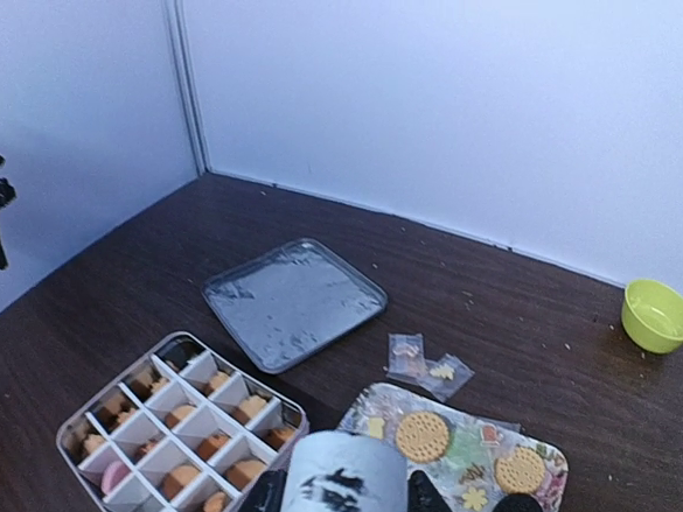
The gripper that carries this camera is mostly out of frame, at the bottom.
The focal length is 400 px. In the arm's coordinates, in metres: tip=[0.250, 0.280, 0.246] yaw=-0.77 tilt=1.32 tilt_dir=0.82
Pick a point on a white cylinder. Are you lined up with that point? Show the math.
White cylinder: pixel (345, 504)
Where the gripper would land, going straight down: (345, 488)
Error right in the image ~ 0.002 m
Error up in the image ~ -0.016 m
Image right, in the arm's axes = (cos(yaw), sin(yaw)) = (cos(-0.77), sin(-0.77)) = (0.718, -0.696)
Image up, in the arm's axes = (-sin(yaw), cos(yaw)) = (0.696, 0.718)
Move = error right * image right + error up * image up = 0.002 * (0.718, -0.696) + (-0.016) * (0.696, 0.718) = (-0.010, -0.013) m
Goal = tip + move = (0.250, 0.280) + (-0.010, -0.013) = (0.240, 0.267) m
Distance to move = sqrt((-0.010)**2 + (-0.013)**2) = 0.016 m
Lined up (within 0.02 m)? 0.016 < 0.02, so yes
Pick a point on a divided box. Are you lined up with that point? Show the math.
Divided box: pixel (167, 449)
Where the gripper would land, going straight down: (345, 488)
Error right in the image ~ -0.160 m
Error up in the image ~ 0.102 m
Image right, in the arm's axes = (cos(yaw), sin(yaw)) = (cos(-0.77), sin(-0.77)) = (0.718, -0.696)
Image up, in the arm's axes = (-sin(yaw), cos(yaw)) = (0.696, 0.718)
Move = error right * image right + error up * image up = -0.160 * (0.718, -0.696) + 0.102 * (0.696, 0.718) = (-0.044, 0.185) m
Goal = tip + move = (0.250, 0.280) + (-0.044, 0.185) = (0.206, 0.465) m
Distance to move = sqrt((-0.044)**2 + 0.185**2) = 0.190 m
Lined up (within 0.02 m)? 0.190 >= 0.02, so no
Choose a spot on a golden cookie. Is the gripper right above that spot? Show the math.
Golden cookie: pixel (422, 437)
Where the gripper would land, going straight down: (345, 488)
Error right in the image ~ 0.059 m
Error up in the image ~ 0.131 m
Image right, in the arm's axes = (cos(yaw), sin(yaw)) = (cos(-0.77), sin(-0.77)) = (0.718, -0.696)
Image up, in the arm's axes = (-sin(yaw), cos(yaw)) = (0.696, 0.718)
Move = error right * image right + error up * image up = 0.059 * (0.718, -0.696) + 0.131 * (0.696, 0.718) = (0.134, 0.053) m
Goal = tip + move = (0.250, 0.280) + (0.134, 0.053) = (0.384, 0.333) m
Distance to move = sqrt(0.134**2 + 0.053**2) = 0.144 m
Lined up (within 0.02 m)? 0.144 >= 0.02, so no
